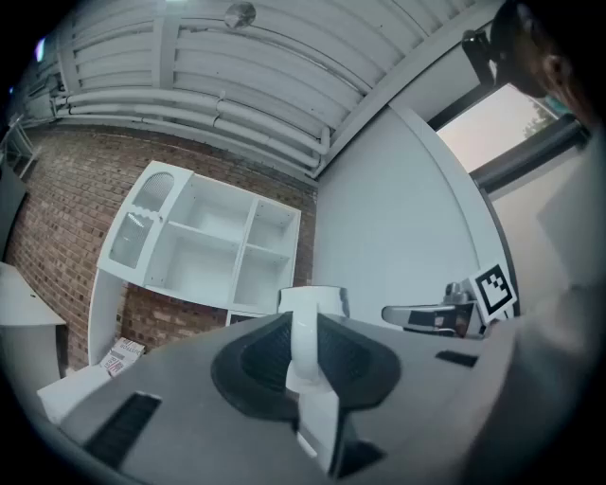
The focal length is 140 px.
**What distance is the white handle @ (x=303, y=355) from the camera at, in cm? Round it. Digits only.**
10

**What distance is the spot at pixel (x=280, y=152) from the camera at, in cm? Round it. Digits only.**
122

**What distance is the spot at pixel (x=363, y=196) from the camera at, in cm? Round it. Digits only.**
95

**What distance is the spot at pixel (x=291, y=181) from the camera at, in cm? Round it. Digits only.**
143

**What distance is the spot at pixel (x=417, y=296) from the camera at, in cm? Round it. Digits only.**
50

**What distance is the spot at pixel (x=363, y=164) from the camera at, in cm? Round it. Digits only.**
102

